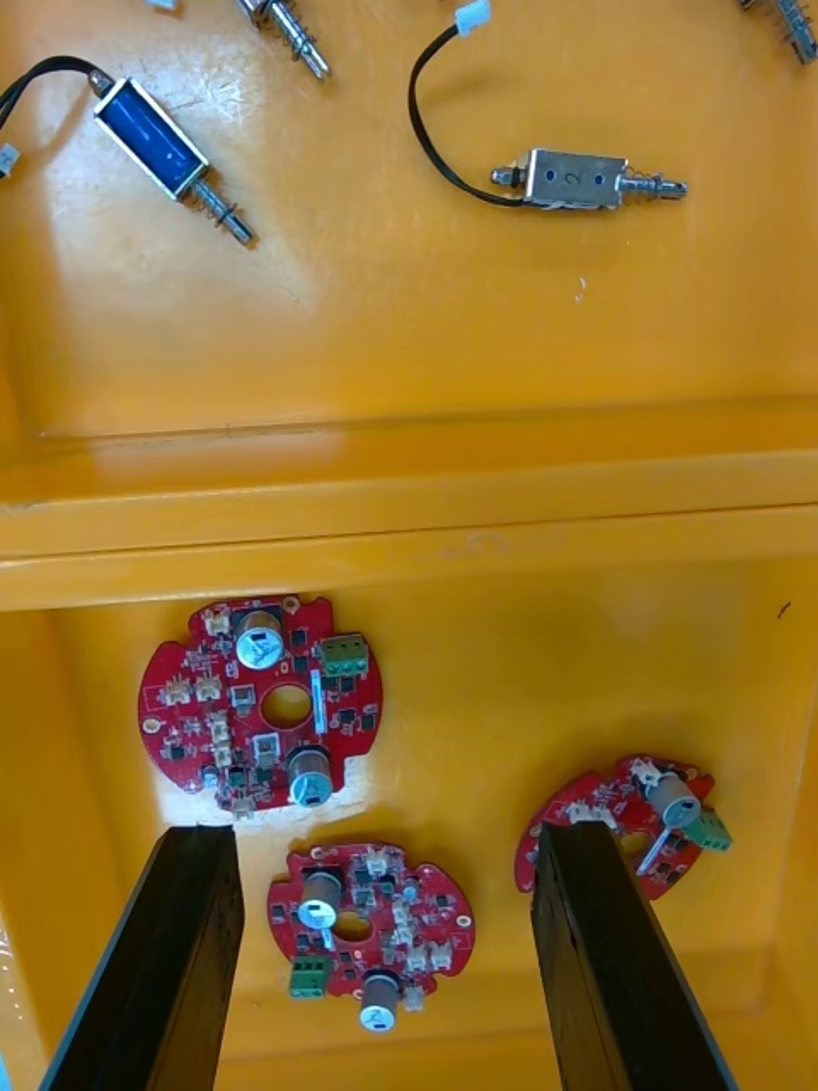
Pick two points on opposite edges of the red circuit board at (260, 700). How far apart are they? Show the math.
Physical size: about 9.0 cm
Opposite edges: (142, 732), (376, 670)
Size in the image = sqrt((376 - 142)^2 + (732 - 670)^2) = 242 px
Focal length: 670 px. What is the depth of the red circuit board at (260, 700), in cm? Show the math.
Depth = focal length * physical size / size in the image = 670 * 9.0 / 242 = 24.9 cm
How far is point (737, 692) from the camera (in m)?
0.274
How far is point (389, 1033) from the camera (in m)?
0.323
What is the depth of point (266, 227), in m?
0.211
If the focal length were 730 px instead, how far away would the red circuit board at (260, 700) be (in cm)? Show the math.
Depth = focal length * physical size / size in the image = 730 * 9.0 / 242 = 27.1 cm
